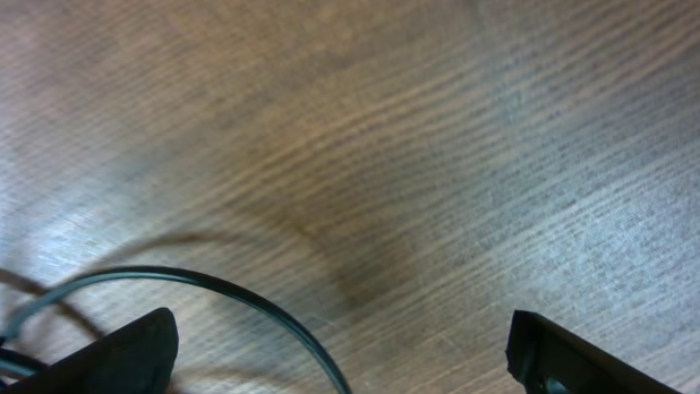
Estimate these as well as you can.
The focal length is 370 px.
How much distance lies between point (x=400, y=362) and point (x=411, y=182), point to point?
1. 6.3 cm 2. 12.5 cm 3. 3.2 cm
1

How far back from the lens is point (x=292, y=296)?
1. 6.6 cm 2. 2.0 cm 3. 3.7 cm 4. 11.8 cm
4

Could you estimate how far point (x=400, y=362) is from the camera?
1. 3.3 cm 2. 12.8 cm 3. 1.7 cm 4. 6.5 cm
2

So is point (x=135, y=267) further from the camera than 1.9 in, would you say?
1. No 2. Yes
2

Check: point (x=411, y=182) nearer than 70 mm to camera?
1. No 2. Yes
1

